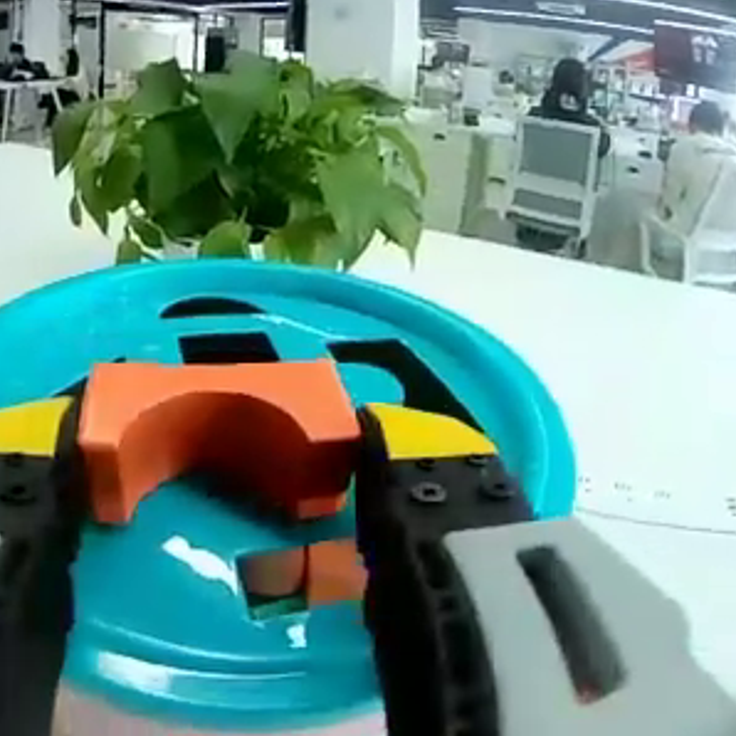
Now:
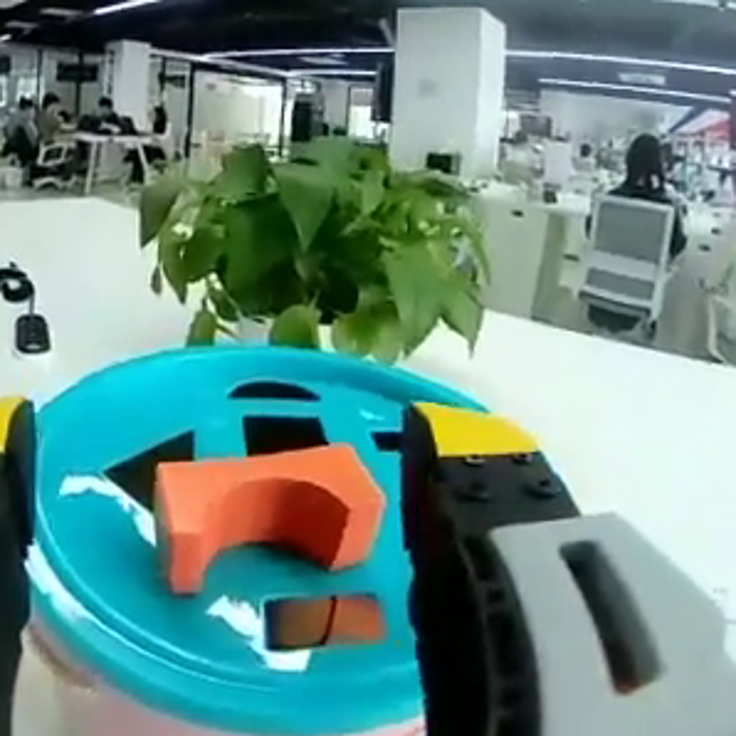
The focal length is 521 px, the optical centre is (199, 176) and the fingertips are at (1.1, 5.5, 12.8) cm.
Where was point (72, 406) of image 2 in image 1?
out of view
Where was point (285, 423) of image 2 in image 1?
[227, 341]
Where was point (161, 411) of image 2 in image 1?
[86, 336]
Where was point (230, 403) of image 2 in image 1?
[163, 324]
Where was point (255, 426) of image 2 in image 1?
[193, 346]
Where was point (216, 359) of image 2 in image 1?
[142, 277]
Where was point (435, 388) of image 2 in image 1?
[388, 293]
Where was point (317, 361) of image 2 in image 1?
[256, 271]
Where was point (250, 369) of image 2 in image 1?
[182, 285]
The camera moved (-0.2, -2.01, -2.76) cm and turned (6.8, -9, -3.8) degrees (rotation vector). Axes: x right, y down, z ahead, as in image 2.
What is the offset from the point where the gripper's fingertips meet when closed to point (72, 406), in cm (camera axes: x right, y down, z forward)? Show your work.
Match in image 1: out of view, so can't triangulate
Depth by eye ≈ 18.8 cm
Right of the camera ≈ -5.1 cm
Down from the camera ≈ 9.2 cm
From the fingertips = (right, down, depth) - fingertips = (-5.1, 9.2, 18.8) - (1.1, 5.5, 12.8) = (-6.2, 3.7, 6.0) cm
Between the fingers? no
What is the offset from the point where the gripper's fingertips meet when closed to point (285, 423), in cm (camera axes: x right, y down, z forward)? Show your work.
Match in image 1: (227, 341)
Lens distortion: too large to triangulate
Depth by eye ≈ 20.1 cm
Right of the camera ≈ 3.6 cm
Down from the camera ≈ 10.5 cm
From the fingertips = (right, down, depth) - fingertips = (3.6, 10.5, 20.1) - (1.1, 5.5, 12.8) = (2.5, 5.0, 7.3) cm
Between the fingers? no
